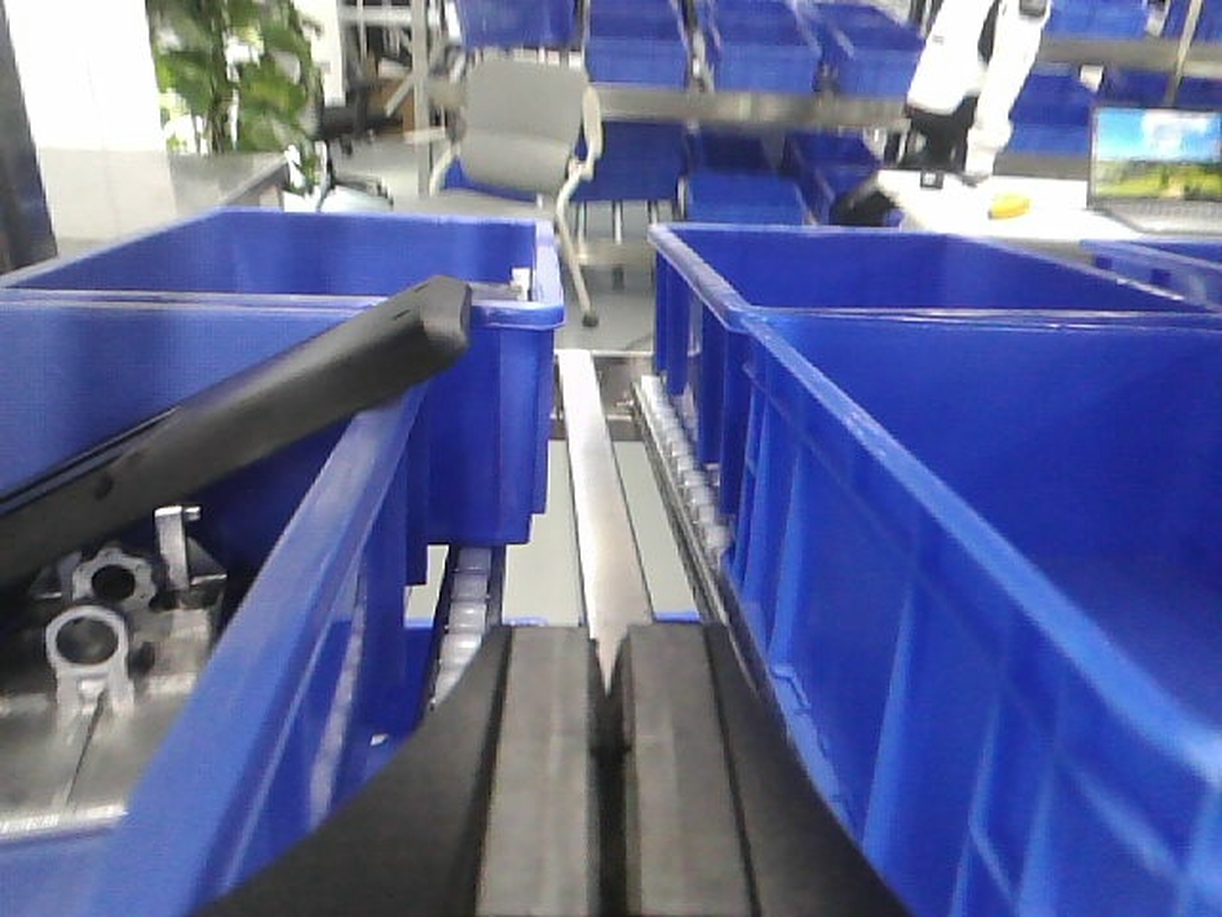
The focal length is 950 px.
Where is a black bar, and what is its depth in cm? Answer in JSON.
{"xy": [249, 402], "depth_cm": 41.1}
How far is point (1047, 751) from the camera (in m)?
0.236
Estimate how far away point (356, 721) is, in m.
0.329
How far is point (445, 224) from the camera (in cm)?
90.8
